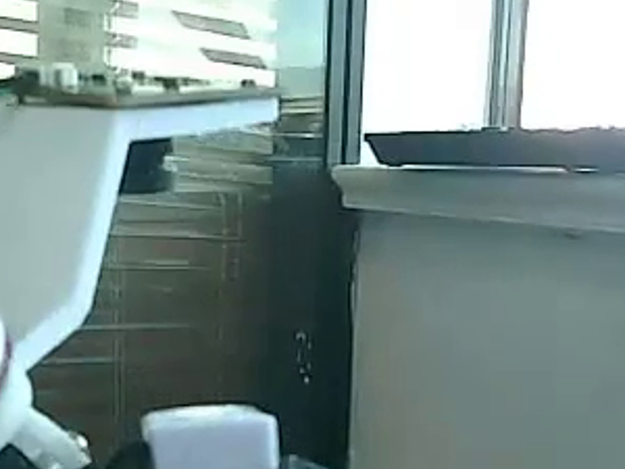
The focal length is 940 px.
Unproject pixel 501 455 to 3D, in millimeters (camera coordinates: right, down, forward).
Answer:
(119, 139, 594)

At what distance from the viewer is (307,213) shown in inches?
28.00

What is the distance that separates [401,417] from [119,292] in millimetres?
221

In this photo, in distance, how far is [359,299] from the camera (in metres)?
0.70

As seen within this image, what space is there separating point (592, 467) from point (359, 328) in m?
0.21

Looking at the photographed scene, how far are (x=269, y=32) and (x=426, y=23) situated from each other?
124mm

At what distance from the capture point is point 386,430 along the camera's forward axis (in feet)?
2.23

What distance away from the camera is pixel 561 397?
0.56m

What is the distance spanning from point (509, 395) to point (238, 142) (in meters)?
0.28

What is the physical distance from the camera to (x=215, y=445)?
0.12 meters

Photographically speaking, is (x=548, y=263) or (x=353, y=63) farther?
(x=353, y=63)

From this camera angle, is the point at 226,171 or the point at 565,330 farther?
the point at 226,171

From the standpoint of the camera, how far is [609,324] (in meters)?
0.53

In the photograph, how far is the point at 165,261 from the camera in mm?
686

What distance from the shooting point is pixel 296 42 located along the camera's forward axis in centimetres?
71.9

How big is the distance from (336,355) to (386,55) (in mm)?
231

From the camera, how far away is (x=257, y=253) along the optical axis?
0.72 m

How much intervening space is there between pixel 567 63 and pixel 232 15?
0.31 meters

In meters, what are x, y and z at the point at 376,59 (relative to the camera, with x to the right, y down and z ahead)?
(0.047, -0.132, 0.725)

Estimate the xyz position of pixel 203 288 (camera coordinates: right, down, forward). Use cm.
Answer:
(-8.2, 4.1, 70.0)

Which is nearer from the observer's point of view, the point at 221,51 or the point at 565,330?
the point at 565,330
